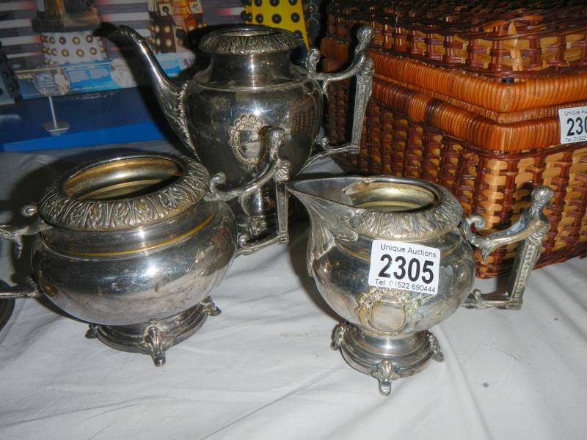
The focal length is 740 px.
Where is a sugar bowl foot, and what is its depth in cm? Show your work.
Position in the image: (155, 332)
Opposite edges: (86, 336), (219, 313)
Size in the image = √((219 - 86)² + (336 - 313)²) = 135 px
True size ≈ 8.4 cm
Depth = focal length × true size / size in the image = 740 × 8.4 / 135 = 46.0 cm
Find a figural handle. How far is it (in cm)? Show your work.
Position in the image: (359, 96)
Opposite edges: (336, 153), (359, 27)
Size in the image = √((359 - 336)² + (153 - 27)²) = 128 px
True size ≈ 9.2 cm
Depth = focal length × true size / size in the image = 740 × 9.2 / 128 = 53.2 cm
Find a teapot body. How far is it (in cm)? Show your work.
Position in the image: (246, 117)
Opposite edges: (188, 125), (321, 114)
Size in the image = √((321 - 188)² + (125 - 114)²) = 133 px
True size ≈ 9.1 cm
Depth = focal length × true size / size in the image = 740 × 9.1 / 133 = 50.6 cm
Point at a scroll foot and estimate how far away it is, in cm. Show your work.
Position in the image: (155, 344)
Opposite edges: (152, 325), (159, 366)
Size in the image = √((159 - 152)² + (366 - 325)²) = 42 px
True size ≈ 2.5 cm
Depth = focal length × true size / size in the image = 740 × 2.5 / 42 = 44.0 cm
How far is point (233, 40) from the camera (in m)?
0.49
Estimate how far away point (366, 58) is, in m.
0.53
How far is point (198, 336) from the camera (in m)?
0.47
